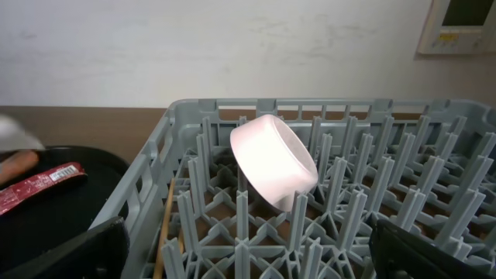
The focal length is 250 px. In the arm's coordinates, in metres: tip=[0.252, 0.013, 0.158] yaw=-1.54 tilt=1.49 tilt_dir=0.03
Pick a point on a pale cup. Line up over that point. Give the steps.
Pale cup: pixel (273, 167)
Where the gripper would land: below the image
Offset right in the image ≈ 0.026 m
Offset up in the image ≈ 0.145 m
Image right, in the arm's axes = (cos(yaw), sin(yaw)) = (cos(-1.54), sin(-1.54)) = (0.031, -1.000)
Image up, in the arm's axes = (-sin(yaw), cos(yaw)) = (1.000, 0.031)
Move = offset right × image right + offset up × image up = 0.026 × (0.031, -1.000) + 0.145 × (1.000, 0.031) = (0.146, -0.022) m
Goal = tip + move = (0.252, 0.013) + (0.146, -0.022) = (0.398, -0.009) m
Distance to move = √(0.146² + (-0.022)²) = 0.148 m
Lined up already (within 0.02 m)? 0.148 ≥ 0.02, so no
